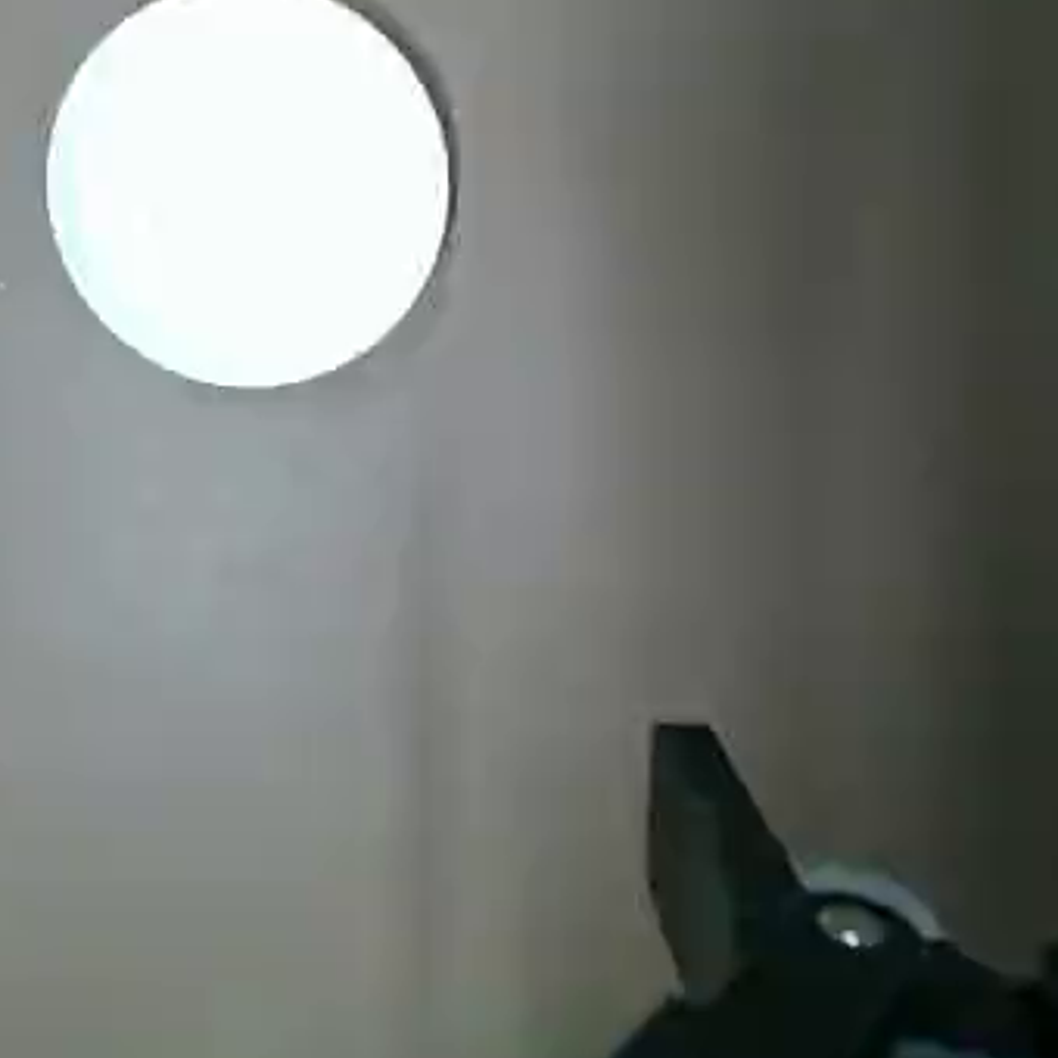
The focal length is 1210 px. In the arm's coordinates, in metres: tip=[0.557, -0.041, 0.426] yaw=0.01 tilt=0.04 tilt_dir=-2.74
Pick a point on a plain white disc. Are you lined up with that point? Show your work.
Plain white disc: at (250, 188)
Where the gripper would land: (399, 329)
Error right in the picture ~ -0.069 m
Error up in the picture ~ 0.068 m
Picture right, in the arm's axes = (cos(yaw), sin(yaw)) = (cos(0.01), sin(0.01)) = (1.000, 0.010)
Picture up, in the arm's axes = (-sin(yaw), cos(yaw)) = (-0.010, 1.000)
Move = error right * picture right + error up * picture up = -0.069 * (1.000, 0.010) + 0.068 * (-0.010, 1.000) = (-0.070, 0.067) m
New position = tip + move = (0.557, -0.041) + (-0.070, 0.067) = (0.487, 0.026) m
Length of the move = sqrt((-0.070)**2 + 0.067**2) = 0.097 m
Lined up (within 0.02 m)? 0.097 >= 0.02, so no
